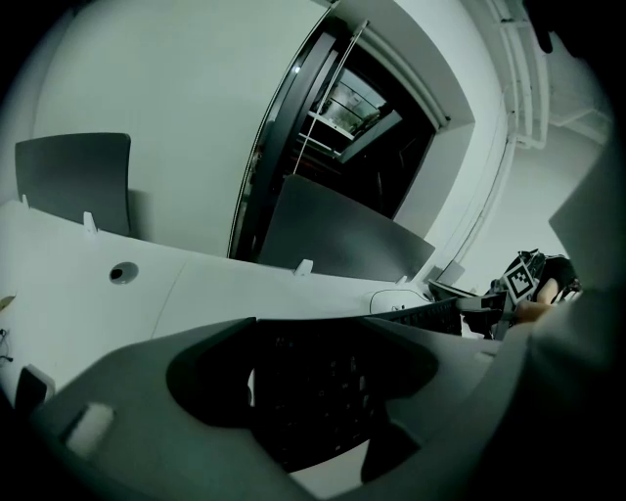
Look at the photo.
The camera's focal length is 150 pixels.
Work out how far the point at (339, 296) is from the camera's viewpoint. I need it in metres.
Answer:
0.420 m
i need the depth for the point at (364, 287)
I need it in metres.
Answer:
0.528 m
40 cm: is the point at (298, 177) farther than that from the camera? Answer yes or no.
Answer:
No
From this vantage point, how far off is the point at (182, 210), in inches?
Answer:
15.4 in
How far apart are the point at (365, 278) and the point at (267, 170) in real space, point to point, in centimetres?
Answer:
56.5 cm
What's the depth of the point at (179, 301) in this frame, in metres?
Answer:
0.207 m
